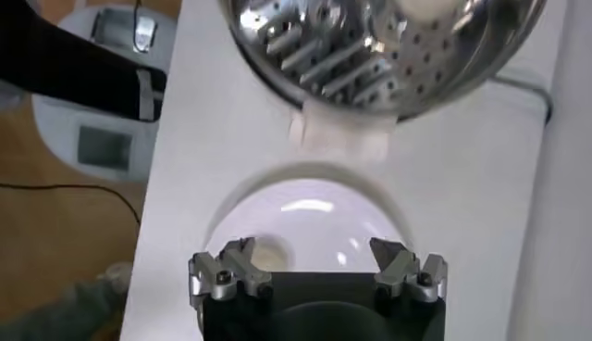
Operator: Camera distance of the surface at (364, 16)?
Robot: Around 32.0 centimeters
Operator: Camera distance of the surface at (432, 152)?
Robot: Around 47.0 centimeters
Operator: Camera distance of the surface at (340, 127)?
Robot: Around 27.4 centimeters
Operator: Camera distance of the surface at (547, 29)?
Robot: Around 47.1 centimeters
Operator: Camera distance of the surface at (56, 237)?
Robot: Around 121.0 centimeters
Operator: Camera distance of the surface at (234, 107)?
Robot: Around 46.3 centimeters
